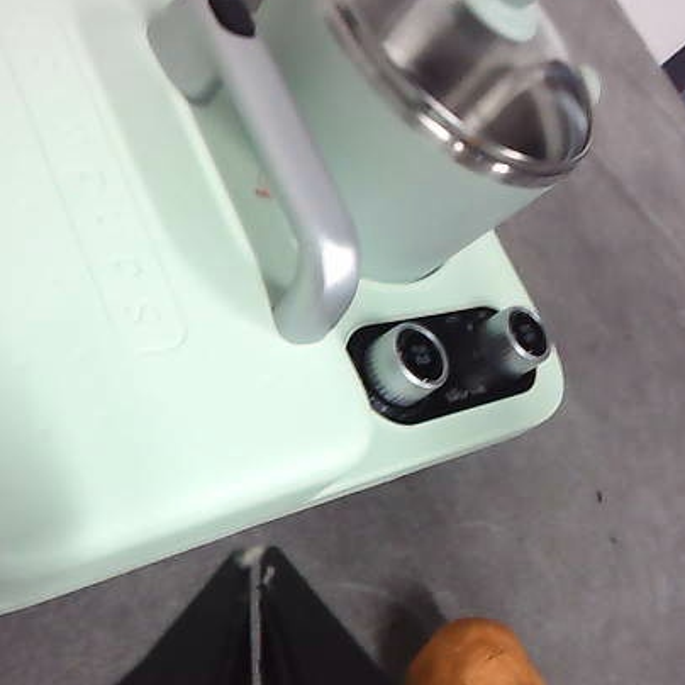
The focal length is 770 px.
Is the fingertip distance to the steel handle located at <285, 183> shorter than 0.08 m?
No.
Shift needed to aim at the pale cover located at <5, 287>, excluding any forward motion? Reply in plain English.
0.076 m to the left and 0.019 m up to line up with the pale cover located at <5, 287>.
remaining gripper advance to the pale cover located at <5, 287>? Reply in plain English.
0.122 m forward.
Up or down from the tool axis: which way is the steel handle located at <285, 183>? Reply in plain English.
To aim directly at the steel handle located at <285, 183>, the end effector must shift, in its own frame, up.
